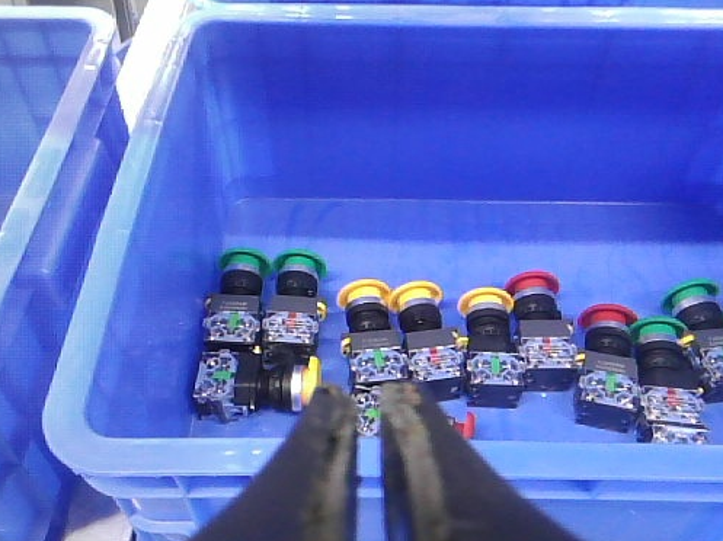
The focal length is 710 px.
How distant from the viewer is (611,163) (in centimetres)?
55.2

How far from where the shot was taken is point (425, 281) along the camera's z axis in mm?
527

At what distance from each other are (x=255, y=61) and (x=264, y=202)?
0.127m

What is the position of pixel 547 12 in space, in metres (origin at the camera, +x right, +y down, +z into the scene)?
(0.124, -0.172, 0.476)

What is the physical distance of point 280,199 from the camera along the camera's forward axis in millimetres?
581

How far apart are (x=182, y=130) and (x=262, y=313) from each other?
0.135m

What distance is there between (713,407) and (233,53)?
389 millimetres

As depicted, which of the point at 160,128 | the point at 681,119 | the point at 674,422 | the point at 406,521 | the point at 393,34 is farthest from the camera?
the point at 681,119

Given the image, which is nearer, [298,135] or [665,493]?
[665,493]

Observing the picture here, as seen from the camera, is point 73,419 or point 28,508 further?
point 28,508

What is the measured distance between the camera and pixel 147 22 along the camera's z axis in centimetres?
74.7

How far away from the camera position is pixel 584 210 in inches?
22.73

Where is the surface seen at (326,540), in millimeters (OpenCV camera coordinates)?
(-4, 30, 80)

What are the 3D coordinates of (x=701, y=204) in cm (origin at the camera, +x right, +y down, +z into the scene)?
(27.5, -5.3, 57.8)

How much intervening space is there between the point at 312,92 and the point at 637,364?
28.6cm

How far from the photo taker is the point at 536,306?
48.0cm

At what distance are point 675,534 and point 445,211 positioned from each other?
31.2cm

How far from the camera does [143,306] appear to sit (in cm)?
35.3

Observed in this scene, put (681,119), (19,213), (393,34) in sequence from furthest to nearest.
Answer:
(681,119)
(393,34)
(19,213)

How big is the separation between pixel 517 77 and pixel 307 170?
17.3cm

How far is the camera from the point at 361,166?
0.555 m

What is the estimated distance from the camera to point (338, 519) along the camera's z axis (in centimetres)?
8.9

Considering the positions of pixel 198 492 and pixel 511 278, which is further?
pixel 511 278
